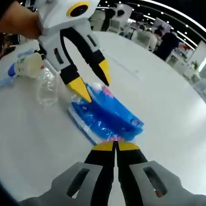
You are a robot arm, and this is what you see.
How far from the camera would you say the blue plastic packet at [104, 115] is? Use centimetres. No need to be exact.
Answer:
16 cm.
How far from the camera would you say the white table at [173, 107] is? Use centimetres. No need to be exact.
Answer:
26 cm.
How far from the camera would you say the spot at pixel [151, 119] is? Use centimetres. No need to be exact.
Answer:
20 cm.
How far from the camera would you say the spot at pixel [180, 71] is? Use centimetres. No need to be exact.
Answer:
185 cm.
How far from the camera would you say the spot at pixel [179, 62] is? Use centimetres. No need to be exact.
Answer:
174 cm.
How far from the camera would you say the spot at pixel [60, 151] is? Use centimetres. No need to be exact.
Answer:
13 cm.
